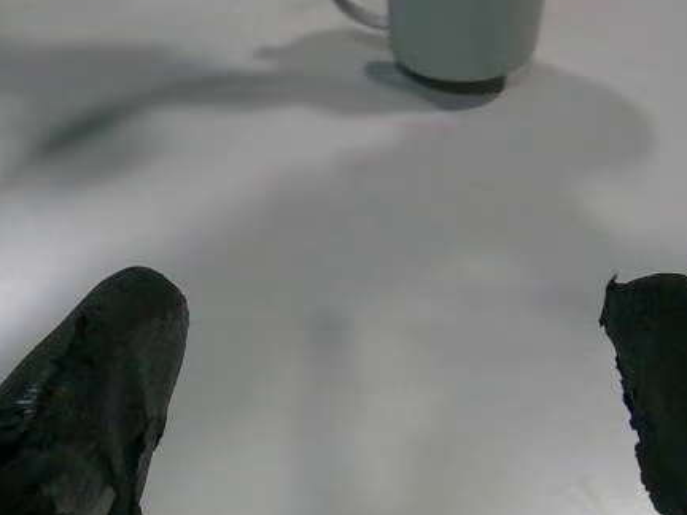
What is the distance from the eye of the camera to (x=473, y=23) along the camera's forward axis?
0.284 metres

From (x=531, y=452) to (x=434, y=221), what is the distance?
9.6 centimetres

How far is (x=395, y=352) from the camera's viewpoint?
209 mm

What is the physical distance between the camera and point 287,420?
0.630 ft

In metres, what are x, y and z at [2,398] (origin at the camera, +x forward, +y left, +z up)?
(0.061, 0.032, -0.013)

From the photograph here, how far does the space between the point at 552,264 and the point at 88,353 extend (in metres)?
0.193

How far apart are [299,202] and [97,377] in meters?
0.193

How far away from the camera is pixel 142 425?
77 mm

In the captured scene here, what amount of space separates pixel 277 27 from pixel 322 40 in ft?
0.089

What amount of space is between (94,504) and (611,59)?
32.8 centimetres

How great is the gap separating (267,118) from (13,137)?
0.369ft

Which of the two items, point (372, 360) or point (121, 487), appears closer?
point (121, 487)

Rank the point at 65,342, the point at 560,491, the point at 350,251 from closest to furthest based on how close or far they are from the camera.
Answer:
the point at 65,342, the point at 560,491, the point at 350,251

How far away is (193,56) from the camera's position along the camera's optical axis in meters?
0.328

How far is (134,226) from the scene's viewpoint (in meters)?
0.251

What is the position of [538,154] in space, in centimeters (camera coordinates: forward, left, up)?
(27.5, -8.4, 4.4)

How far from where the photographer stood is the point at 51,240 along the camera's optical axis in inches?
9.77

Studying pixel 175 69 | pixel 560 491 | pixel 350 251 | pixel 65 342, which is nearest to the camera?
pixel 65 342

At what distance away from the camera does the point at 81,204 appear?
260 millimetres

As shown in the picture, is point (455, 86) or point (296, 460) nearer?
point (296, 460)

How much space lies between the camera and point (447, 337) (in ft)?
0.695

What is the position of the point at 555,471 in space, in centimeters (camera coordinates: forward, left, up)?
(18.2, -6.0, -6.0)
